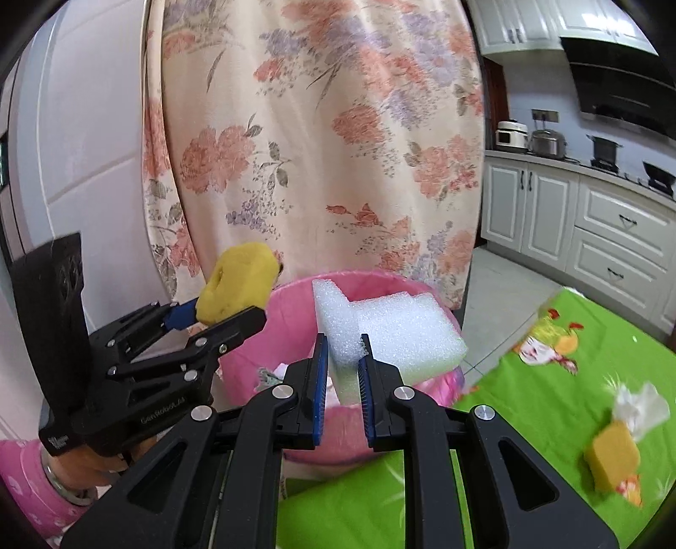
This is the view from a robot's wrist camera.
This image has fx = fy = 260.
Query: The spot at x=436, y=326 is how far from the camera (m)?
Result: 0.131 m
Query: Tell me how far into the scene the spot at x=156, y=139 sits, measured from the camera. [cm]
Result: 23.9 cm
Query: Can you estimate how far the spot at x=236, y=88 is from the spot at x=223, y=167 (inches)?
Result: 4.7 in
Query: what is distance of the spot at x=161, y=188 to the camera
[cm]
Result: 26.6 cm
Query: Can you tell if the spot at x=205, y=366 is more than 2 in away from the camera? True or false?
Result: true
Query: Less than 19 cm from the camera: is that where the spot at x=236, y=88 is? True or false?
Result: false
